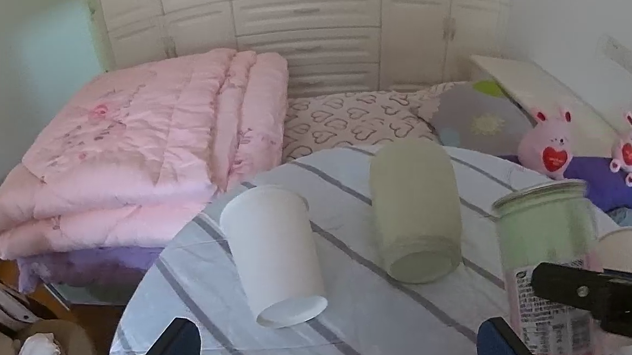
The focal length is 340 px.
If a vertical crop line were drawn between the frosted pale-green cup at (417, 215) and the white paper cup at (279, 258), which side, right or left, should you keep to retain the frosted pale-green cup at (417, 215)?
right

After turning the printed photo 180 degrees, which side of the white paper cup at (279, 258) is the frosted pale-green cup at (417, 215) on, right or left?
left

